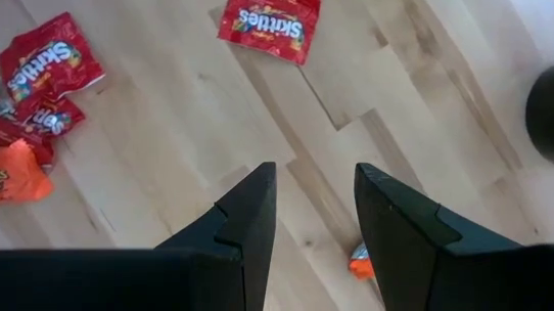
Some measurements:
Q: Would it be false to say the orange packet at pixel <6, 177> is to the right of the red candy packet at pixel <270, 15> from the camera's view?
a: no
b: yes
A: b
Q: Are both of these false from the camera's view: 'the orange packet at pixel <6, 177> is left of the gripper' and 'the gripper is right of the orange packet at pixel <6, 177>'?
a: no
b: yes
A: a
